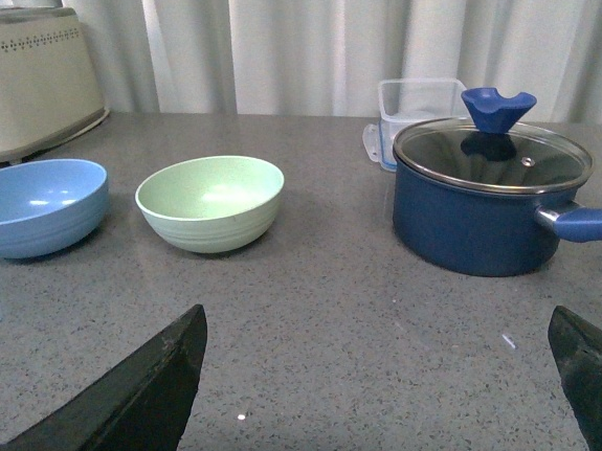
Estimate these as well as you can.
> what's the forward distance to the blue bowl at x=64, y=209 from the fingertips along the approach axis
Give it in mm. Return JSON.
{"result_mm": 235}
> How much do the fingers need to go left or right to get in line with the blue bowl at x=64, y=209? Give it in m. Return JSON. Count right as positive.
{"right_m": -0.240}
